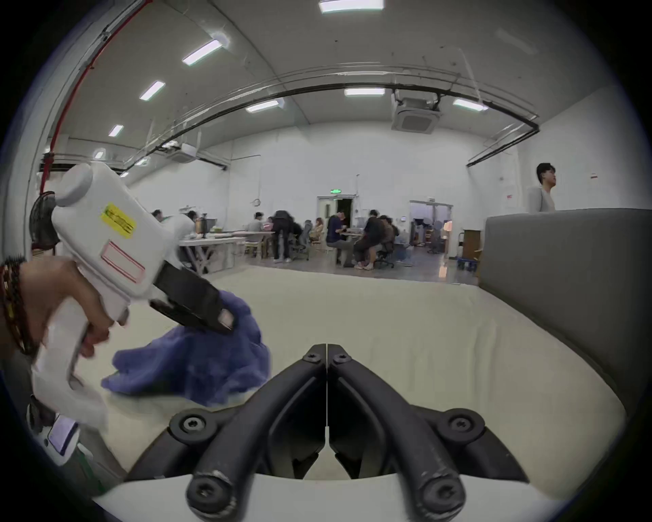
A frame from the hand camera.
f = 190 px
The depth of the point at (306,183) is 7.14 m.
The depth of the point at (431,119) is 2.89 m.
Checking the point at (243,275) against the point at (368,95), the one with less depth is the point at (243,275).
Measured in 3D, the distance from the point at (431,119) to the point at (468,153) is 4.49 m.
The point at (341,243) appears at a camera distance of 4.22 m.
